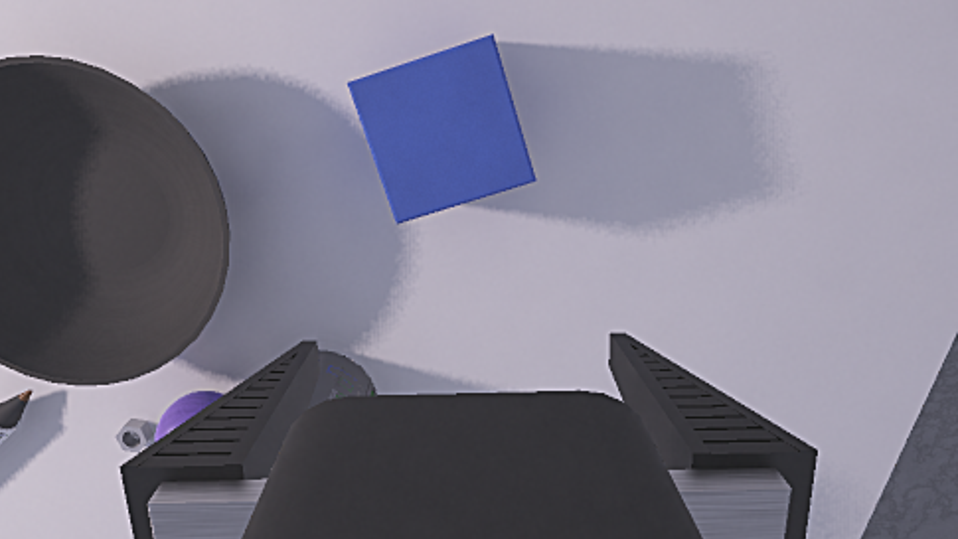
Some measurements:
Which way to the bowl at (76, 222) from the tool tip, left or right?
Left.
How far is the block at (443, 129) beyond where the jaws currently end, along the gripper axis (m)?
~0.126 meters.
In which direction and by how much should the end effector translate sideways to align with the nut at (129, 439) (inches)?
7.5 inches to the left.
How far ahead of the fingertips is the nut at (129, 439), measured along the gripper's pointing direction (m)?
~0.185 meters.
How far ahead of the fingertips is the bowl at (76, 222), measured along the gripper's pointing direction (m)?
~0.188 meters.
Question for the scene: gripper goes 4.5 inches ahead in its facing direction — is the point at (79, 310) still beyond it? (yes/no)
Yes.
